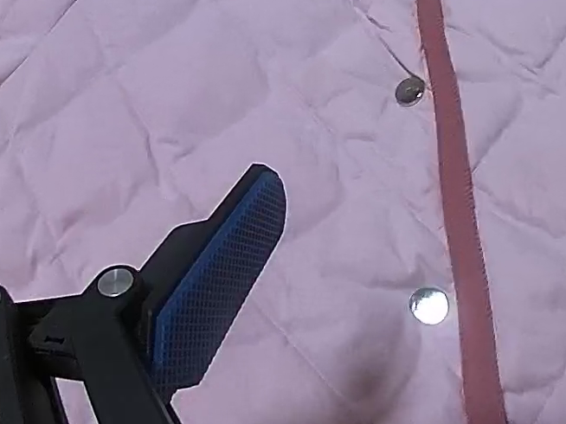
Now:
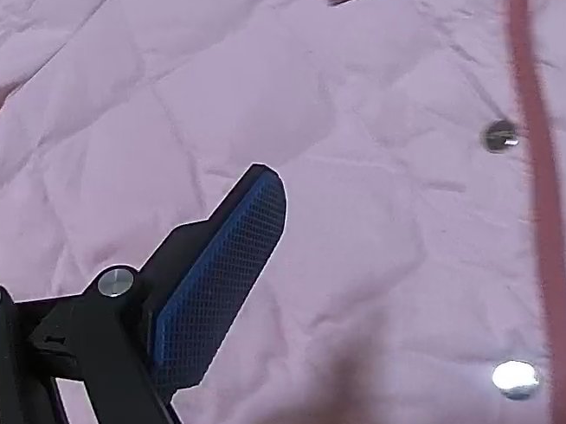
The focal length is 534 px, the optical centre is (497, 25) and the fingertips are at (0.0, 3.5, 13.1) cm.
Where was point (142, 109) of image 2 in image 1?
[103, 94]
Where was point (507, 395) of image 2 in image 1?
[416, 316]
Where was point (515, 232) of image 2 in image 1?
[421, 171]
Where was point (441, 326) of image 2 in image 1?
[357, 255]
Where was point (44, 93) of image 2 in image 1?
[19, 90]
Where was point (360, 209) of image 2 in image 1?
[288, 160]
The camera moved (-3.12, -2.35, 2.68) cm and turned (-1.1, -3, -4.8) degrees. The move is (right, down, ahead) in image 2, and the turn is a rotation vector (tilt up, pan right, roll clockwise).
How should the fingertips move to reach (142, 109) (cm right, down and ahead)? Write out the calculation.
Match in image 1: (103, 94)
Lens distortion: too large to triangulate
Estimated depth ~ 20.1 cm
Right of the camera ~ -16.1 cm
Down from the camera ~ 3.8 cm
From the fingertips = (right, down, depth) - fingertips = (-16.1, 3.8, 20.1) - (0.0, 3.5, 13.1) = (-16.1, 0.3, 7.0) cm
Between the fingers? no
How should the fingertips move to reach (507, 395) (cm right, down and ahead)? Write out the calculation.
Match in image 1: (416, 316)
Lens distortion: too large to triangulate
Estimated depth ~ 14.6 cm
Right of the camera ~ 0.3 cm
Down from the camera ~ 12.3 cm
From the fingertips = (right, down, depth) - fingertips = (0.3, 12.3, 14.6) - (0.0, 3.5, 13.1) = (0.3, 8.8, 1.5) cm
Between the fingers? no
